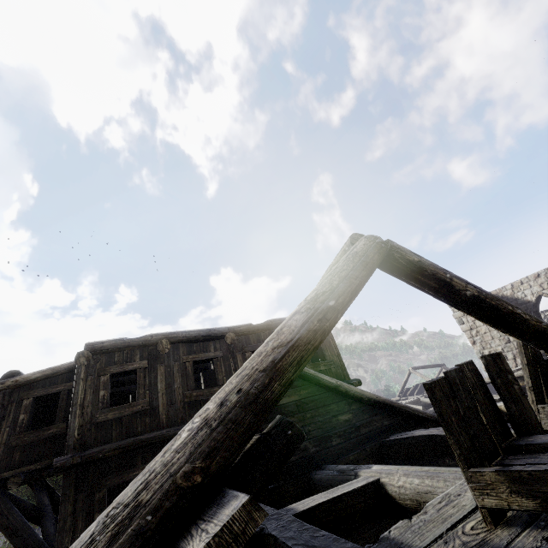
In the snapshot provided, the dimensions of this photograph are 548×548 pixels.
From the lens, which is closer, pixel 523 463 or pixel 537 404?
pixel 523 463

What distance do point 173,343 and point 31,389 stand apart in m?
4.71

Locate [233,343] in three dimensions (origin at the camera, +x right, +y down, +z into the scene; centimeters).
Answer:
(-147, 253, 993)

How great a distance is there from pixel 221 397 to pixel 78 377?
7.85 m

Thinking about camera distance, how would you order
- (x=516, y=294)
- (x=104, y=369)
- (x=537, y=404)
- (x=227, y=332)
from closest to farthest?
(x=537, y=404), (x=104, y=369), (x=227, y=332), (x=516, y=294)

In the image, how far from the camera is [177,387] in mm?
8531

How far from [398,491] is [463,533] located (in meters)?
2.27

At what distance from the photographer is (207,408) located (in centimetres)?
201

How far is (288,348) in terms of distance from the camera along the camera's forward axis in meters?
2.36

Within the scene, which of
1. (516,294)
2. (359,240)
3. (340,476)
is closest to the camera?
(359,240)

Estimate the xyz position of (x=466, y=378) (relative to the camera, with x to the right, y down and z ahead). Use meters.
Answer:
(1.64, 0.89, 2.34)

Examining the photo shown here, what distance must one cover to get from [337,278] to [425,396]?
30.1 m

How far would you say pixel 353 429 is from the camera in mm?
7102

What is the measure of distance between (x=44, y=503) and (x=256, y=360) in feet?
41.0

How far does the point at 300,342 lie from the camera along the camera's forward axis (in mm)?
2439

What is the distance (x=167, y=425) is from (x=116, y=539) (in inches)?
294

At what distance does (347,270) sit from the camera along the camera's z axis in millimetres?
3227

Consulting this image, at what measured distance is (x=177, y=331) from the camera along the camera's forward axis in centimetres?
948

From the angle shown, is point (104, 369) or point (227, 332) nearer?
point (104, 369)

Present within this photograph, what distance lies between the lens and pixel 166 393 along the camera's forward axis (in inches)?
328

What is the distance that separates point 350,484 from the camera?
13.5 feet

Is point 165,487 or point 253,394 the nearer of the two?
point 165,487

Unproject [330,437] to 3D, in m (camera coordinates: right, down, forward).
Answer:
(1.41, 4.06, 6.79)
